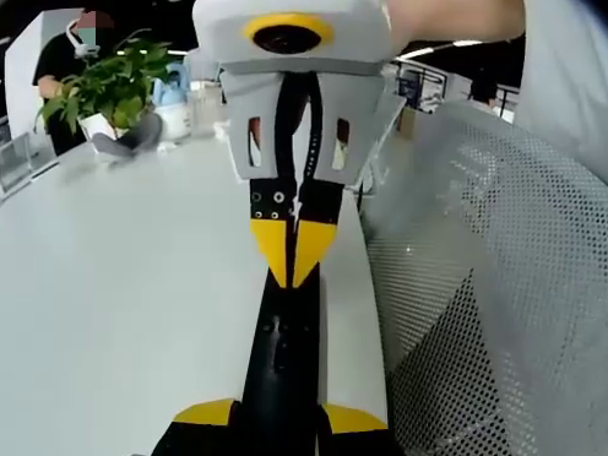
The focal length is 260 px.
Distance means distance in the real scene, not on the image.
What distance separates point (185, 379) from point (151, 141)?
56.6 centimetres

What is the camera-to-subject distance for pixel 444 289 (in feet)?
0.537

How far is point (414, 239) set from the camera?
210 mm

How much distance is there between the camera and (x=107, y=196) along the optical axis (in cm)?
31.3

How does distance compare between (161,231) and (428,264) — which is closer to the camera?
(428,264)

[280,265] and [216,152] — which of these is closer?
[280,265]

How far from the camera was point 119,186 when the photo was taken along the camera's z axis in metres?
0.339

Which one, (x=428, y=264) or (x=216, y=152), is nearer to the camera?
(x=428, y=264)

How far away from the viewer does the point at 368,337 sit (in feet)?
0.513

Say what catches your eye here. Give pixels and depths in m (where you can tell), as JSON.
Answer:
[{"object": "remote control", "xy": [285, 387], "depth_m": 0.115}, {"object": "person", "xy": [68, 63]}]

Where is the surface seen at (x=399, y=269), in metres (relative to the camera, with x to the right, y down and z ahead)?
(0.081, 0.033, 0.209)

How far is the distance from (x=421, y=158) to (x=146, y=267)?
0.906ft

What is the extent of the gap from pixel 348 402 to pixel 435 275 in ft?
0.369

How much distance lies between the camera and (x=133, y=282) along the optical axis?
0.179 metres

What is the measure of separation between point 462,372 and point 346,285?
0.109 m

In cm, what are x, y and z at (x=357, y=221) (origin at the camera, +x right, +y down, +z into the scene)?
(5.7, -0.8, 27.5)

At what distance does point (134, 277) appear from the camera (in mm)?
183

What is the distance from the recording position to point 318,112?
5.21 inches
